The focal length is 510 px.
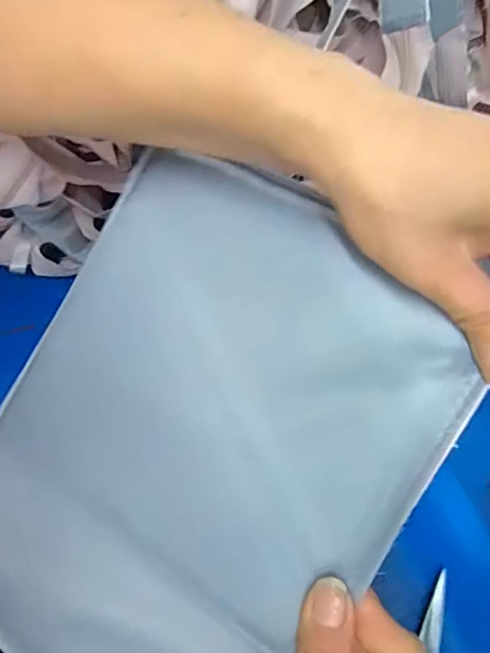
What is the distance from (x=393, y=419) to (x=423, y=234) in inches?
3.33

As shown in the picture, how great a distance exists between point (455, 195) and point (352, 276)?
73 mm

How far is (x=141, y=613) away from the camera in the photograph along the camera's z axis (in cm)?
24.1

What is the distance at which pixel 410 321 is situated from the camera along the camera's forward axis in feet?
0.79

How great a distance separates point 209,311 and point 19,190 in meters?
0.20

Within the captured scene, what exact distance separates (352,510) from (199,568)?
79mm

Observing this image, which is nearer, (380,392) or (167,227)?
(380,392)

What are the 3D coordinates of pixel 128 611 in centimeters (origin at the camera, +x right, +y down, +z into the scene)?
(-5.8, 14.1, 24.4)

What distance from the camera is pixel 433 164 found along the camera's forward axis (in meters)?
0.19

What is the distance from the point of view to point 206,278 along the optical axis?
286 mm

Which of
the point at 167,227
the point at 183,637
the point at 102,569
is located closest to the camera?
the point at 183,637

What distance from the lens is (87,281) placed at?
12.21 inches

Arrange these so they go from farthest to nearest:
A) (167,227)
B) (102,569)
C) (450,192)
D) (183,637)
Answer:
(167,227) → (102,569) → (183,637) → (450,192)

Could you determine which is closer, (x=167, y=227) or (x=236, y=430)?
(x=236, y=430)

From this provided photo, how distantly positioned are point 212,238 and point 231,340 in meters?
0.06

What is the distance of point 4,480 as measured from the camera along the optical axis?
0.30m

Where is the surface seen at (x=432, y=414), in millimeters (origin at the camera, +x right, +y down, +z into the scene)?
(85, 40, 229)

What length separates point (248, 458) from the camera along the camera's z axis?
0.25m

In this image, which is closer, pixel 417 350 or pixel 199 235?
pixel 417 350

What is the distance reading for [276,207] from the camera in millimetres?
276

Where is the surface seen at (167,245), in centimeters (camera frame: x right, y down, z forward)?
(-4.4, -4.5, 29.7)

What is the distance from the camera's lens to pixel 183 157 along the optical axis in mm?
300

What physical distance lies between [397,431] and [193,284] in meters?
0.14
